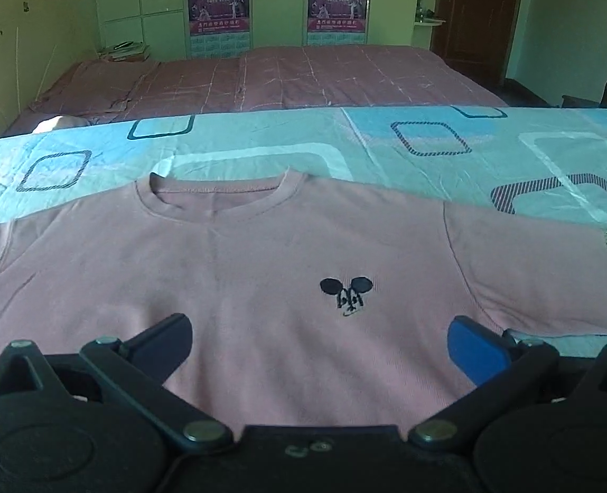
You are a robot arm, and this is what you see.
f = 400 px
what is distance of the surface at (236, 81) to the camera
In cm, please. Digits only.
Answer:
152
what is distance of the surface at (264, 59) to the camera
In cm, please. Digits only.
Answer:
163
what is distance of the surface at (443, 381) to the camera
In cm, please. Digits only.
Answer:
27
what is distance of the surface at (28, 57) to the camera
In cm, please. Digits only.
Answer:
121
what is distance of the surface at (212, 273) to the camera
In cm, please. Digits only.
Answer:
35
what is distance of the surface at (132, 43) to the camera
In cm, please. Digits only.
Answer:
209
